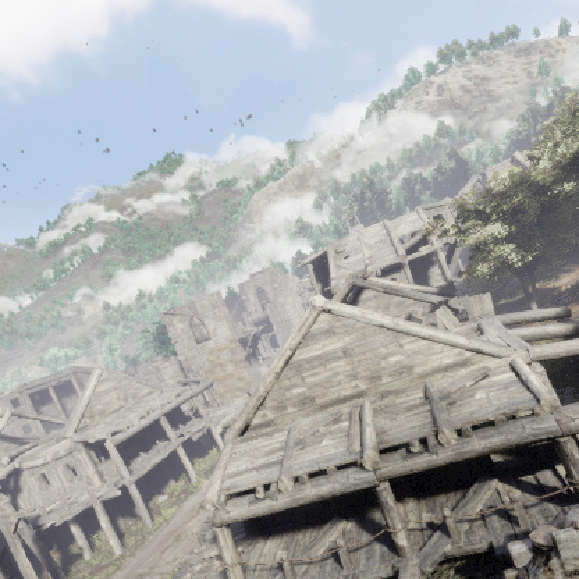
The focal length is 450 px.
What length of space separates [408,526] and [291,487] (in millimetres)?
3233

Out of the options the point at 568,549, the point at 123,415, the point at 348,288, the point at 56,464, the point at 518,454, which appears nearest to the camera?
the point at 568,549

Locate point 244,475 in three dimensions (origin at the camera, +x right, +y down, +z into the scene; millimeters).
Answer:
(-1219, 5095, 11687)

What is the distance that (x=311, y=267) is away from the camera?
3530cm

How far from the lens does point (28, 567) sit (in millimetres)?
16849

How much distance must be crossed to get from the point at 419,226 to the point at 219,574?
985 inches

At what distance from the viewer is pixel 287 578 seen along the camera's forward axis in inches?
418

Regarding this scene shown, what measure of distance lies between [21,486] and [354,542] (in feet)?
77.4

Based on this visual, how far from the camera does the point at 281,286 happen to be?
221 feet

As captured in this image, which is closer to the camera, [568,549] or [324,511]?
[568,549]

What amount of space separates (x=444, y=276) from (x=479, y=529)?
74.9 ft

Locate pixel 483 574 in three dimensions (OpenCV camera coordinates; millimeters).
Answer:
(4428, 6503, 9421)

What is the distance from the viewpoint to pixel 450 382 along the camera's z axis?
38.7 ft

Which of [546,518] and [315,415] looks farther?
[315,415]

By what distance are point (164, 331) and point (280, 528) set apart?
1731 inches

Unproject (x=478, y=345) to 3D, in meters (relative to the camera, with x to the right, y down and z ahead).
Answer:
(5.04, 1.56, 11.66)

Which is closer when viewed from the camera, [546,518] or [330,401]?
[546,518]

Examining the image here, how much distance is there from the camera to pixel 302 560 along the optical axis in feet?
34.8

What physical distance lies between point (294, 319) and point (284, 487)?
56506mm

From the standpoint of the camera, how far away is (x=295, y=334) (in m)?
12.7

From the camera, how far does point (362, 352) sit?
12435 millimetres

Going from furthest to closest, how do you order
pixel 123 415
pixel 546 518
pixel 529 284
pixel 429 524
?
pixel 529 284 → pixel 123 415 → pixel 429 524 → pixel 546 518

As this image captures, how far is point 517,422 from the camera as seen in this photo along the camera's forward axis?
378 inches
